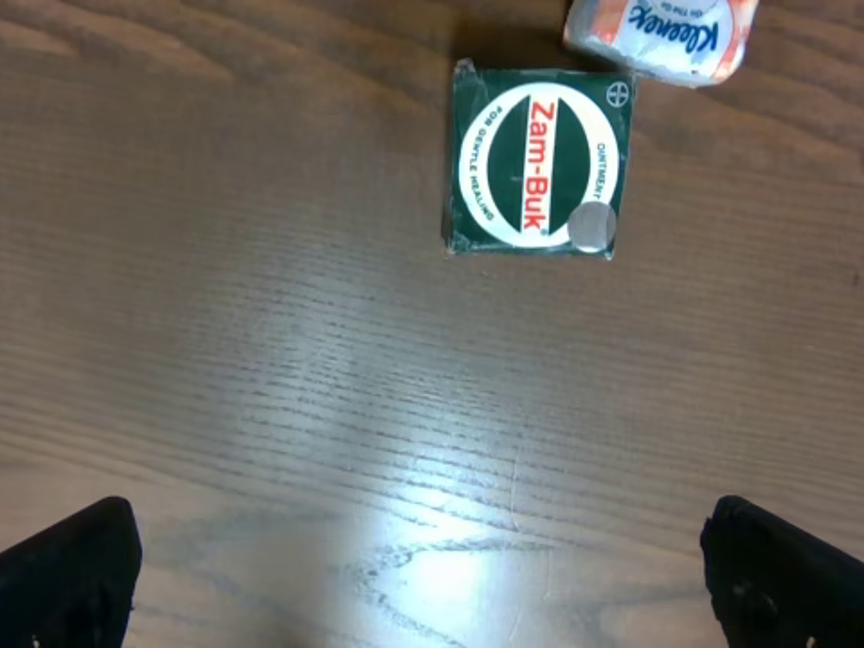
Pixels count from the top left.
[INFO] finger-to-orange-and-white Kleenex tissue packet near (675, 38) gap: 17.7 centimetres
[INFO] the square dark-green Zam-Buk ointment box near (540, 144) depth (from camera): 20.0 centimetres
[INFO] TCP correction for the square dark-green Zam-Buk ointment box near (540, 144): 4.4 centimetres right and 4.0 centimetres up
